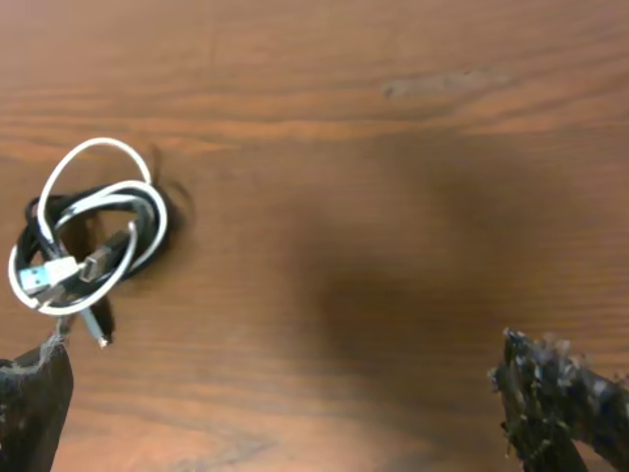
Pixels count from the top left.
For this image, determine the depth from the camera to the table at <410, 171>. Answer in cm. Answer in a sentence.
The camera is separated from the table at <410, 171> by 26.6 cm.
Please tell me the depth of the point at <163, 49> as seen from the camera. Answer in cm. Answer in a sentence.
In camera coordinates, the point at <163, 49> has a depth of 33.3 cm.
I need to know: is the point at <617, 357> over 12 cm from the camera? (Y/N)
Y.
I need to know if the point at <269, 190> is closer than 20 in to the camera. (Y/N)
Y.
